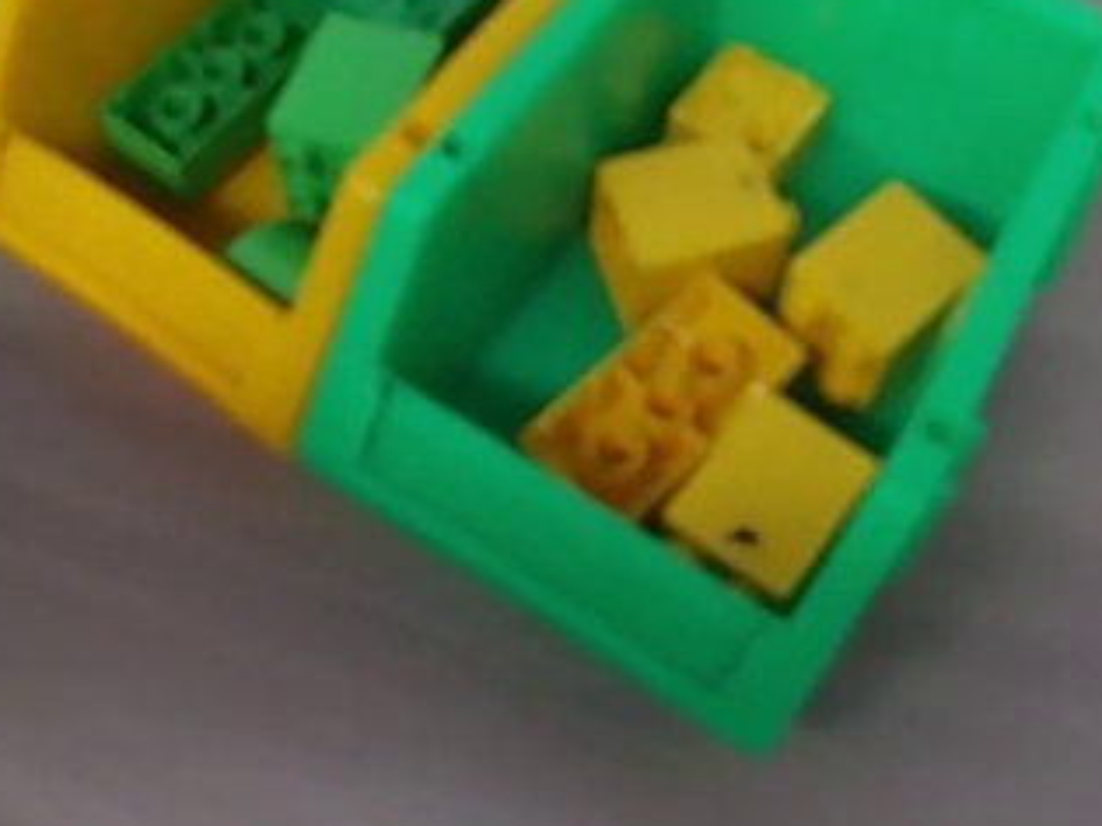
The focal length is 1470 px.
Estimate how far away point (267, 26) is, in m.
0.392
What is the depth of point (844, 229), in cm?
34.6
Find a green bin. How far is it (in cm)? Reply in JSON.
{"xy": [977, 78], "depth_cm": 35.7}
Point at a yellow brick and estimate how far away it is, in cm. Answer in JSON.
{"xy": [869, 285], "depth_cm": 33.8}
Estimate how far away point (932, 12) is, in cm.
35.1
